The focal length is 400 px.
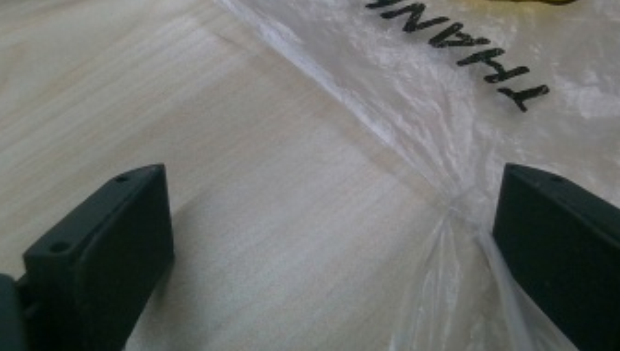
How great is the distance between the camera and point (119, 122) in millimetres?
152

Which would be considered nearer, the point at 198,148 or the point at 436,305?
the point at 436,305

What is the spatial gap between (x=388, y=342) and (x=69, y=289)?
0.086m

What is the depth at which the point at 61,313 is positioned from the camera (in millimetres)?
66

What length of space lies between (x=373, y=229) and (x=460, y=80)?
0.218 ft

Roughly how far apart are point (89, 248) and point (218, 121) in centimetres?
9.3

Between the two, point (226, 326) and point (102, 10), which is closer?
point (226, 326)

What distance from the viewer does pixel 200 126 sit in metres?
0.153

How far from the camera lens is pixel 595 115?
0.409 ft

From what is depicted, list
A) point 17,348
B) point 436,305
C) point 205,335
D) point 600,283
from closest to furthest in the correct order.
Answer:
point 17,348 → point 600,283 → point 436,305 → point 205,335

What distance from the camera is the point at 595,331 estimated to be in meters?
0.073

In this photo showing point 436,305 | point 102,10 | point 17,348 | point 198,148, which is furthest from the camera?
point 102,10

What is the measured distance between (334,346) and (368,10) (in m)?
0.130

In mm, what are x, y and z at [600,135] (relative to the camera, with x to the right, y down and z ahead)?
(85, -12, 120)

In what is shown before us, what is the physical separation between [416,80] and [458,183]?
0.045 metres

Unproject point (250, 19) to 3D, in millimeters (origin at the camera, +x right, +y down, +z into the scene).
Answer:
(-27, -70, 175)

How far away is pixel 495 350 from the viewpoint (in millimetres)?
92

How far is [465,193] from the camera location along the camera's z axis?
0.376 feet

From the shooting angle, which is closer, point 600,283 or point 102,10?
point 600,283

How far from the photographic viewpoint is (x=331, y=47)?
16.1 centimetres

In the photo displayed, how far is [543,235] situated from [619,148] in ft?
0.187

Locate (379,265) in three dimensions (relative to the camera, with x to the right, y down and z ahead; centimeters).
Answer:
(1.8, 2.4, 10.9)

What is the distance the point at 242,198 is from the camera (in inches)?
5.55
